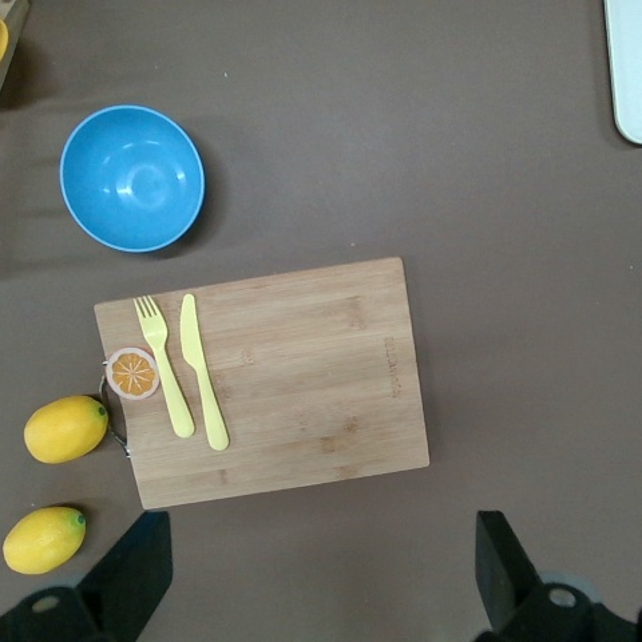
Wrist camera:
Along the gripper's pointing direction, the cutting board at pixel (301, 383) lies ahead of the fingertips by 397 millimeters.
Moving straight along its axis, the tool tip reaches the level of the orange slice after 387 millimeters.
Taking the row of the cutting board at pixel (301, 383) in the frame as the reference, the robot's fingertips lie below it.
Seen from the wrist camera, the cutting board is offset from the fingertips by 51 millimeters left.
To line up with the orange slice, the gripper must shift left.
